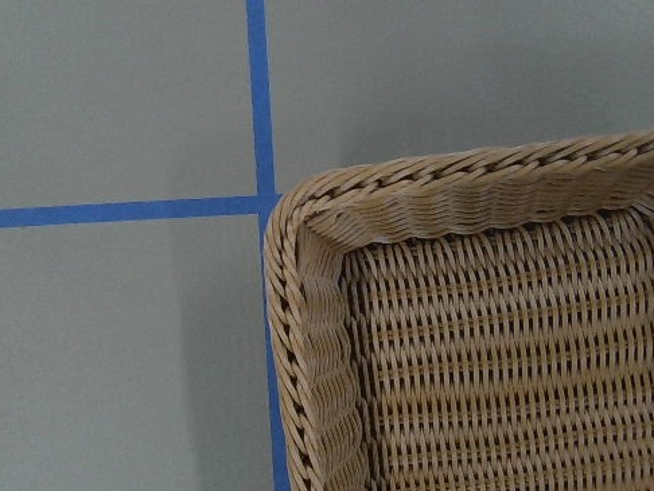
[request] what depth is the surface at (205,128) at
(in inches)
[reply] The distance from the camera to the surface at (205,128) is 14 inches.
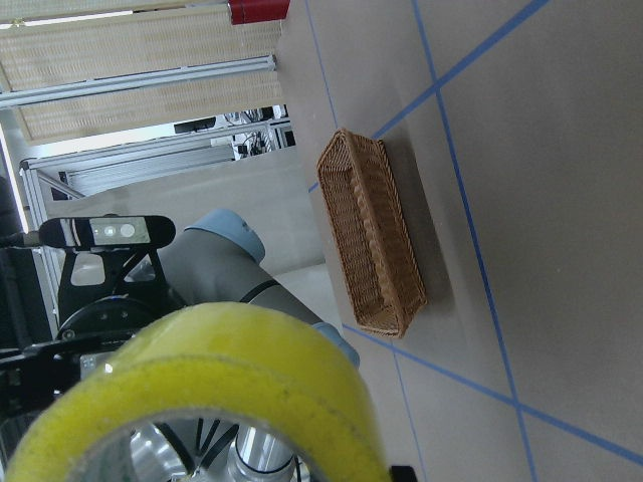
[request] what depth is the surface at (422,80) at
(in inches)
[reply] The distance from the camera to the surface at (422,80) is 23 inches.
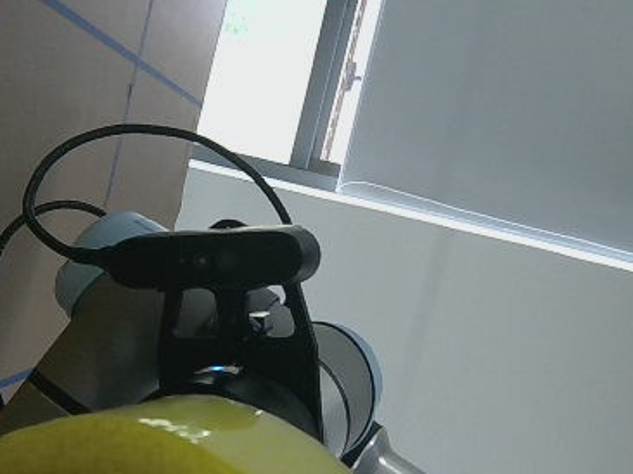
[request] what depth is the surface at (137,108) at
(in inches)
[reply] The distance from the camera to the surface at (137,108) is 41 inches.
